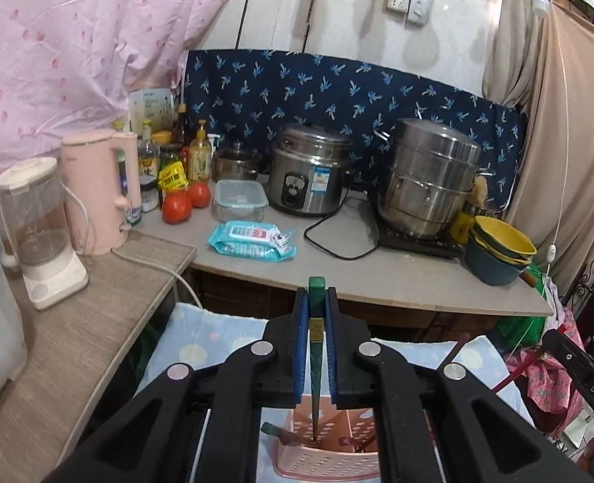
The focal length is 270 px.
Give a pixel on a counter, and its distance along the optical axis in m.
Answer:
(360, 273), 0.639 m

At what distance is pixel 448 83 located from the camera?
0.886 metres

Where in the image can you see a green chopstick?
(316, 362)

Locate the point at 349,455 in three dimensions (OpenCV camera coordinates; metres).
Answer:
(0.042, 0.190, 0.185)

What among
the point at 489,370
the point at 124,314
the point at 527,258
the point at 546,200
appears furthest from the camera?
the point at 546,200

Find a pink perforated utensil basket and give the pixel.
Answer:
[329, 465]

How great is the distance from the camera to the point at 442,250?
2.391ft

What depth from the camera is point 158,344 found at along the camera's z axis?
394 millimetres

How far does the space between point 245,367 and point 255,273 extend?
1.683 feet

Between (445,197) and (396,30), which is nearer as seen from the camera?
(445,197)

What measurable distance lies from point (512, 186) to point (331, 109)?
803 millimetres

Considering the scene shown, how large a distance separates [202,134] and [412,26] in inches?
37.05

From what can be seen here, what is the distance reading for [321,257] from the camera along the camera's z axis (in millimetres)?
671

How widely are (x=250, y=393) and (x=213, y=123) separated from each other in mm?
1143

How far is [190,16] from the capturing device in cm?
68.9

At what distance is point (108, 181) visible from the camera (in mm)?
440

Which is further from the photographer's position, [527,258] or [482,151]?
[482,151]

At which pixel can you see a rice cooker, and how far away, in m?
(307, 177), 0.760 m

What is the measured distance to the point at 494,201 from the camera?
0.876 metres

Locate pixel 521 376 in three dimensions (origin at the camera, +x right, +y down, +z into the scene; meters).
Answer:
(0.811, 0.526, 0.666)

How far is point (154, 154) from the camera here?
74.5 cm
